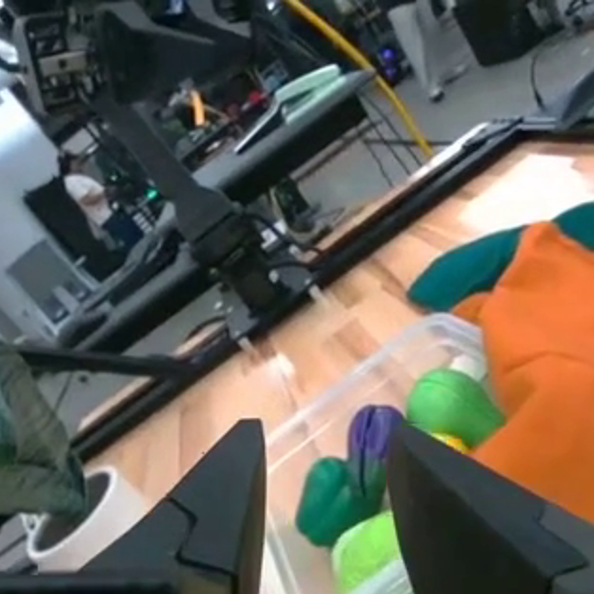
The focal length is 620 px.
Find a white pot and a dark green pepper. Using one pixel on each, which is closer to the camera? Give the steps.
White pot: pixel (61, 555), depth ≈ 46.5 cm
Dark green pepper: pixel (337, 504), depth ≈ 36.1 cm
Compare the depths: 36.1 < 46.5
Closer: dark green pepper
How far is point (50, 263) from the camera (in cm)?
469.4
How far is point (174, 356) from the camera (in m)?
0.79
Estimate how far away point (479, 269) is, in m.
0.52
